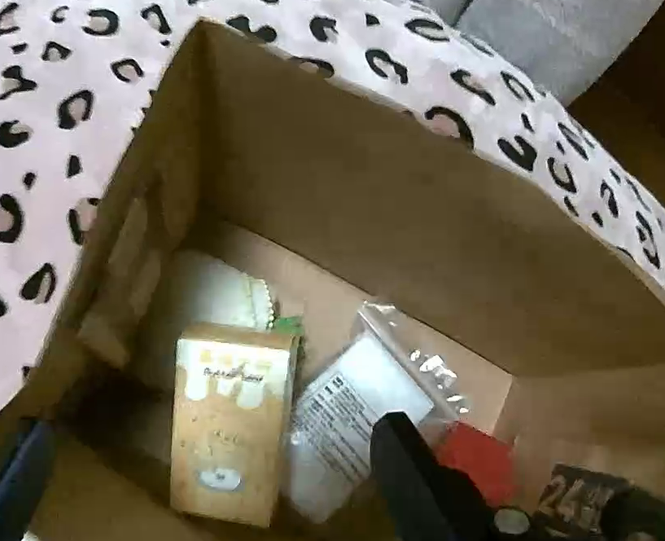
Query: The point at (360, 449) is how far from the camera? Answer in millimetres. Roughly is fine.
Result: 248
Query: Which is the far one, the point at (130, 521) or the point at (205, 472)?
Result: point at (205, 472)
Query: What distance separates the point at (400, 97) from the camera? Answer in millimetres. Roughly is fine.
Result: 344
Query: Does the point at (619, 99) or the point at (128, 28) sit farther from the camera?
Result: point at (619, 99)
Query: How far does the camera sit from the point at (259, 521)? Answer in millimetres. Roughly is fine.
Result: 194
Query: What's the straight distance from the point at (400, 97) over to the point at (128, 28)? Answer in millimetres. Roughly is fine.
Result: 213
